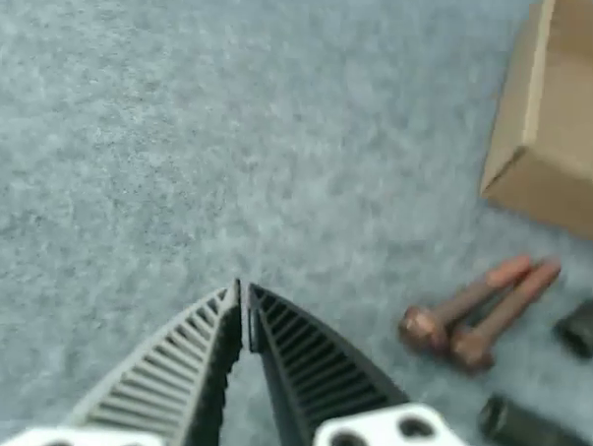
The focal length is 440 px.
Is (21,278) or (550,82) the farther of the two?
(550,82)

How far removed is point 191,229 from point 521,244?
0.496 ft

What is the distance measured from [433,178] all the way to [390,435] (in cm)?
17.0

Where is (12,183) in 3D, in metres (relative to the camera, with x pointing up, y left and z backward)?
(0.018, 0.127, -0.198)

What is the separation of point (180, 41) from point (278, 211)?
12.6 centimetres

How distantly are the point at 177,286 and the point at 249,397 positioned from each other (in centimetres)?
5.3

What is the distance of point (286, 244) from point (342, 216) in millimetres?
31

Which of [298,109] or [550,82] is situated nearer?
[298,109]

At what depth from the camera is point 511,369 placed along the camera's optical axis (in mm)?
176

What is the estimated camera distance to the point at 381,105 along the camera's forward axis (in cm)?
24.6

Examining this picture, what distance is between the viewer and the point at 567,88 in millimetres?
270

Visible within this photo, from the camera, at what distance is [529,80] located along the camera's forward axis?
0.208 meters

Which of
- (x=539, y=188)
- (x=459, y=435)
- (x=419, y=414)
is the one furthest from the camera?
(x=539, y=188)

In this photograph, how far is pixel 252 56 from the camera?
0.256 m

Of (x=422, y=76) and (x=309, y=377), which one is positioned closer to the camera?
(x=309, y=377)

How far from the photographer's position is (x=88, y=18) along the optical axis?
10.21 inches

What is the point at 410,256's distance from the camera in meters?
0.198

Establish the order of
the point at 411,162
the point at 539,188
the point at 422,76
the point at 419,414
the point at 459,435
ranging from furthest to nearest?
the point at 422,76 → the point at 411,162 → the point at 539,188 → the point at 459,435 → the point at 419,414

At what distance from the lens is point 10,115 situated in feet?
0.713

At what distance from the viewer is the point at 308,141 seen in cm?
22.7

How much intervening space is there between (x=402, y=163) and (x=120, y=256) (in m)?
0.141

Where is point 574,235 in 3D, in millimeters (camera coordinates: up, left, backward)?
(-6, -130, -210)

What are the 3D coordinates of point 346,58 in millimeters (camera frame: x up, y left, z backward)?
(97, -30, -264)
